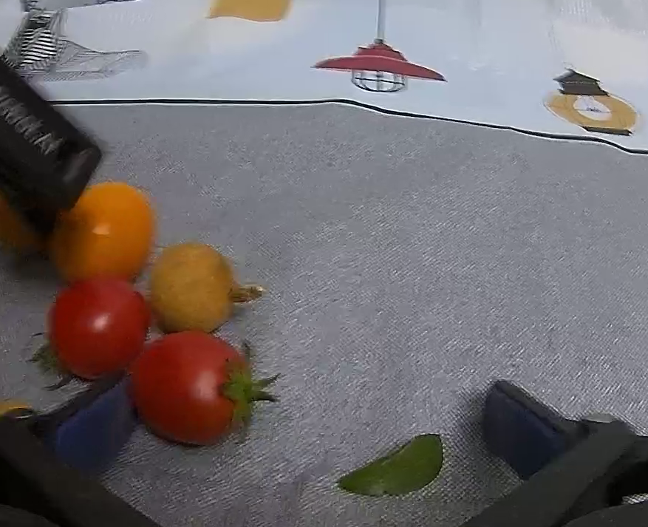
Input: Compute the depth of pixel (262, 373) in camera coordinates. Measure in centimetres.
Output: 15.9
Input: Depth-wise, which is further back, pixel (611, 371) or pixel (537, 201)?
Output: pixel (537, 201)
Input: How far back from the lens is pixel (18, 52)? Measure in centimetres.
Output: 34.0
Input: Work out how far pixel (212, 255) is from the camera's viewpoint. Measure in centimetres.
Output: 17.0
